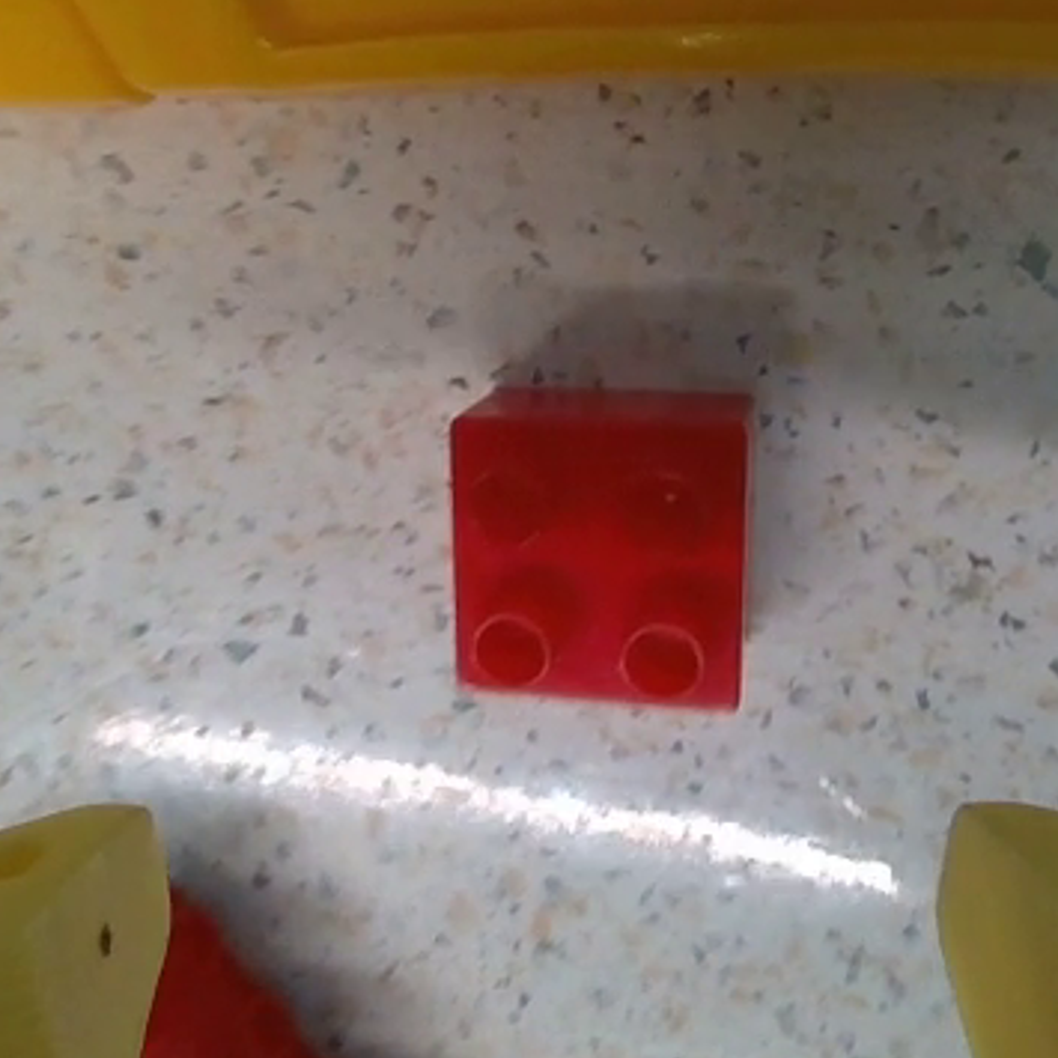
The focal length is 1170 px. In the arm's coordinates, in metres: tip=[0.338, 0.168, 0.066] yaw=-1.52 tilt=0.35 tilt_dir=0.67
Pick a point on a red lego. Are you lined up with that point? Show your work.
Red lego: pixel (597, 499)
Spot straight below the gripper: (611, 701)
Offset right in the image: about -0.002 m
Offset up in the image: about 0.022 m
Image right, in the arm's axes = (cos(yaw), sin(yaw)) = (cos(-1.52), sin(-1.52)) = (0.051, -0.999)
Image up, in the arm's axes = (-sin(yaw), cos(yaw)) = (0.999, 0.051)
Move = offset right * image right + offset up * image up = -0.002 * (0.051, -0.999) + 0.022 * (0.999, 0.051) = (0.022, 0.003) m
New position = tip + move = (0.338, 0.168) + (0.022, 0.003) = (0.360, 0.171) m
Length of the move = sqrt(0.022^2 + 0.003^2) = 0.022 m
Lined up (within 0.02 m)? 0.022 >= 0.02, so no
